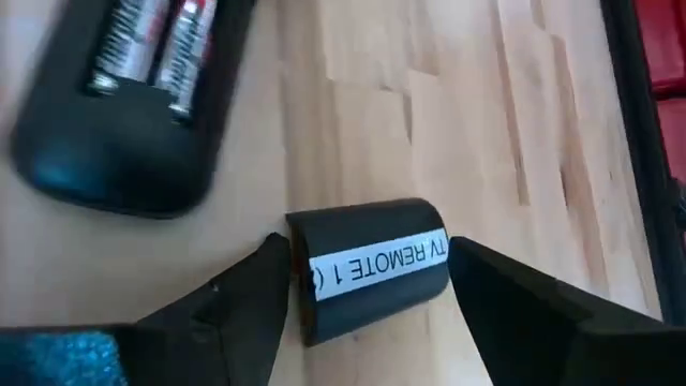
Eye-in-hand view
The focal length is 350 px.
Measured left/right from the fingertips, the loaded remote near (135, 102) sits 2.2 inches to the left.
Right now, the battery cover near (369, 267) is 0.4 inches from the gripper tips.
To line the gripper up with the loaded remote near (135, 102) in its own frame, it must move 1.9 inches up.
